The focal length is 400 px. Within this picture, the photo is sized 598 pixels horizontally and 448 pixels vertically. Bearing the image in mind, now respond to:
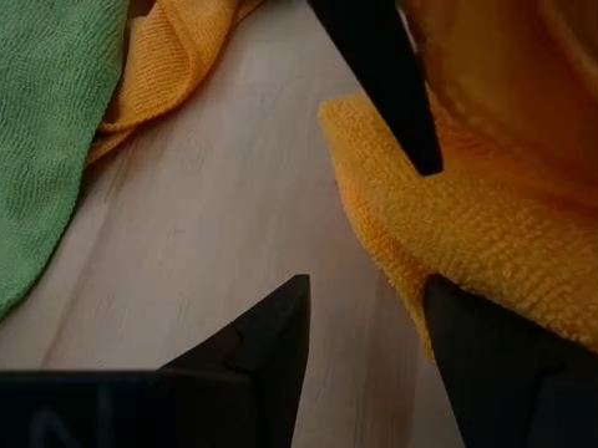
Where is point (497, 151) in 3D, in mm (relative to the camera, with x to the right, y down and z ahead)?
(46, -17, 89)

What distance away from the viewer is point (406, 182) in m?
0.101

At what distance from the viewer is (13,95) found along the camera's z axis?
18.8cm

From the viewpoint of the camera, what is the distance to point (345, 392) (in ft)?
0.357

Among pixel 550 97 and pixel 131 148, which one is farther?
pixel 131 148

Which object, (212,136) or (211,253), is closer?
(211,253)

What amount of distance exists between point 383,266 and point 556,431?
0.065m

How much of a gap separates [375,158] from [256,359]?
0.065 meters

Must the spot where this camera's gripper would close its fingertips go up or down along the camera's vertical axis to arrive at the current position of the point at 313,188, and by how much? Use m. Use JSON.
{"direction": "up", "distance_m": 0.032}

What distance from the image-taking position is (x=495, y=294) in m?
0.085

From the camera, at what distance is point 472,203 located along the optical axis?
9.2 centimetres

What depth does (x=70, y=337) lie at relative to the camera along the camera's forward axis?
15.5 centimetres

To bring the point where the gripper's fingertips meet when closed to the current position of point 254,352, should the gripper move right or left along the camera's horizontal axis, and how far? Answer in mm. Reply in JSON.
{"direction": "left", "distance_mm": 28}

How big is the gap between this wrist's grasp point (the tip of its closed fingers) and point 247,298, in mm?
46

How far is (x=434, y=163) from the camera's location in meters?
0.076

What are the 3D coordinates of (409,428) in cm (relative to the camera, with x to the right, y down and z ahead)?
(2.8, 5.2, 9.9)

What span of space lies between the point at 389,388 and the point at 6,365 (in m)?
0.145

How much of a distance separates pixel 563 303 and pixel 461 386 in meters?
0.027

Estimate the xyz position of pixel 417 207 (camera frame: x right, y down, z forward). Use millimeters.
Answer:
(30, -4, 98)

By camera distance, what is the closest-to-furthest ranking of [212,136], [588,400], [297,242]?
[588,400] → [297,242] → [212,136]

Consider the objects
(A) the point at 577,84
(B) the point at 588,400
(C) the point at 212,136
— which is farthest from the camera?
(C) the point at 212,136

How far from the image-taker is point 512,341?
0.213 feet

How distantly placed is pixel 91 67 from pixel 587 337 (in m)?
0.207

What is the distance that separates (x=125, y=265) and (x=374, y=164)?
107 mm

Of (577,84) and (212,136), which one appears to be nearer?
(577,84)

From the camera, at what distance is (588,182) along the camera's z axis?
8.7 cm

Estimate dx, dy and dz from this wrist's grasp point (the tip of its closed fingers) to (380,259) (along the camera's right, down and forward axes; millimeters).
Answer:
(2, -10, 4)
